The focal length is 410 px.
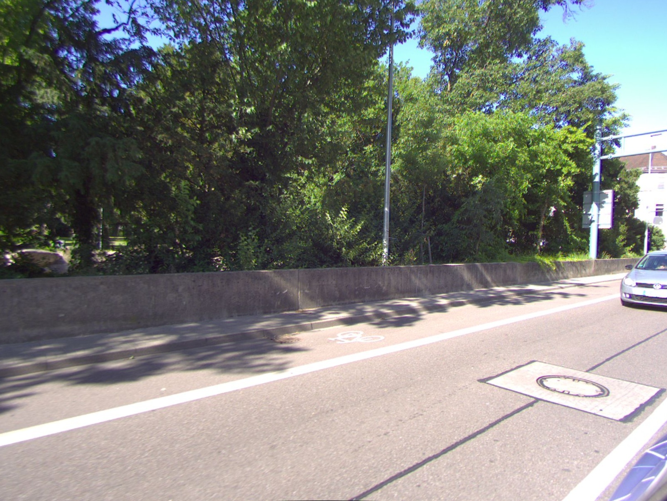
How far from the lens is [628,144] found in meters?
22.3

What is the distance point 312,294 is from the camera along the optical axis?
28.8ft

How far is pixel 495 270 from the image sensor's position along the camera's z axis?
1378 cm

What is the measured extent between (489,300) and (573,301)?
2315 millimetres

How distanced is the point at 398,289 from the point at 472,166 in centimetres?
1127

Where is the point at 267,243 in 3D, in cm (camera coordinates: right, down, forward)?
(-144, -15, 904)

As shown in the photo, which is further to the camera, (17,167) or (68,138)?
(68,138)

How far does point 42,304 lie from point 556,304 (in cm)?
1087

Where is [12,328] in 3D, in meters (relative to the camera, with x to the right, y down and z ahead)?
(-4.26, 1.00, 5.44)

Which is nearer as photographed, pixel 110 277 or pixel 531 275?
pixel 110 277

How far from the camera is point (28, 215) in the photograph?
714cm

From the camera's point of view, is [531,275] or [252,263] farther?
[531,275]

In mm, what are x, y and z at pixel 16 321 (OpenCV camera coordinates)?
(-4229, 913, 5461)

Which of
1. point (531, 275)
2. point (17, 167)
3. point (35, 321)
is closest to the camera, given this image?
point (35, 321)

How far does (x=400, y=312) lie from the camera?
9.15 m

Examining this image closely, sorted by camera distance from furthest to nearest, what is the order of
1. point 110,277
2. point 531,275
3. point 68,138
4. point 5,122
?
1. point 531,275
2. point 5,122
3. point 68,138
4. point 110,277

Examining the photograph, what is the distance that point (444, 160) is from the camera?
50.7ft

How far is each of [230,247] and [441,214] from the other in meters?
13.8

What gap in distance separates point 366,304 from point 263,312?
254 centimetres

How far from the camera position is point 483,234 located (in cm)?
1533

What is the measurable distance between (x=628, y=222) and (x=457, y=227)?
15.1m

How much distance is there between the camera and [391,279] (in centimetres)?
1037

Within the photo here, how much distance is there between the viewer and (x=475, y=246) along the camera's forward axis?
1728 cm
